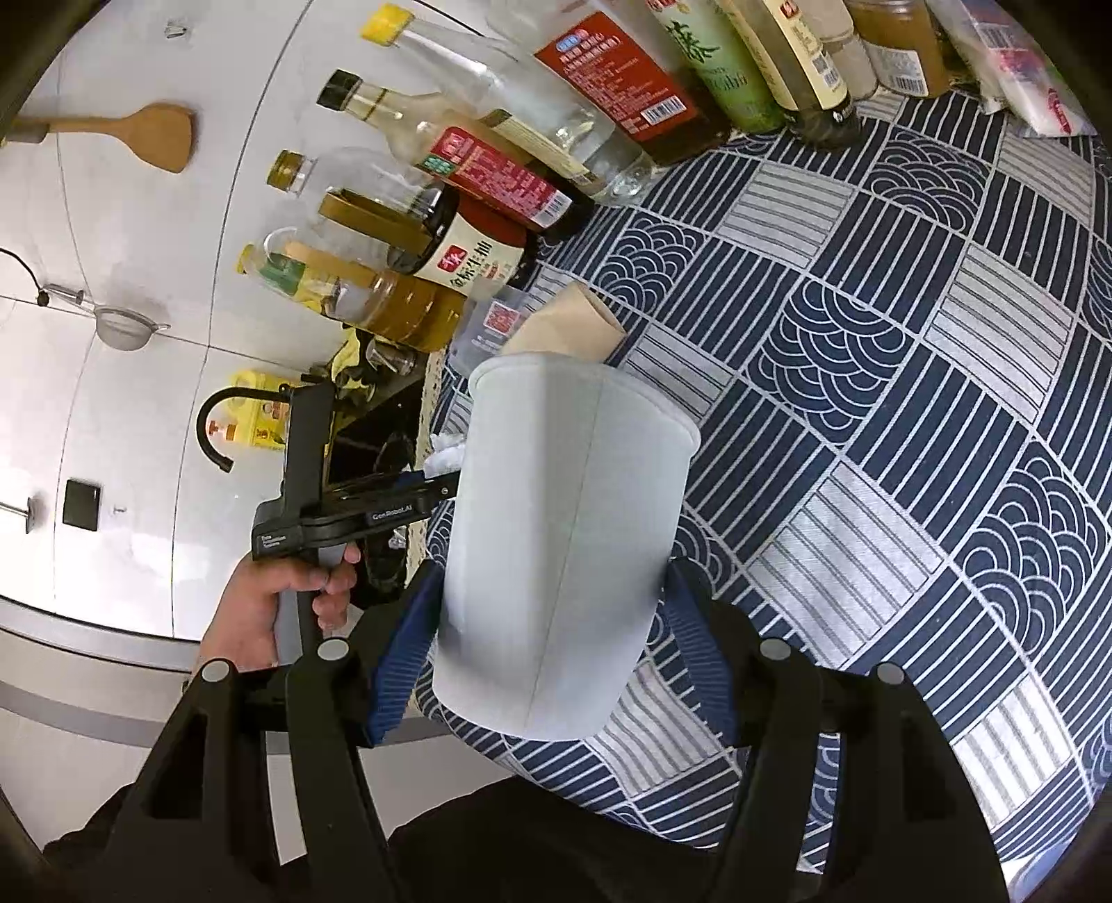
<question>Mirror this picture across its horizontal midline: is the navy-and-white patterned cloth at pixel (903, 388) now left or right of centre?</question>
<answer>right</answer>
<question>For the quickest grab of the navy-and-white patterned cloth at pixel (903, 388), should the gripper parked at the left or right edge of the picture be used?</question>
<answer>right</answer>
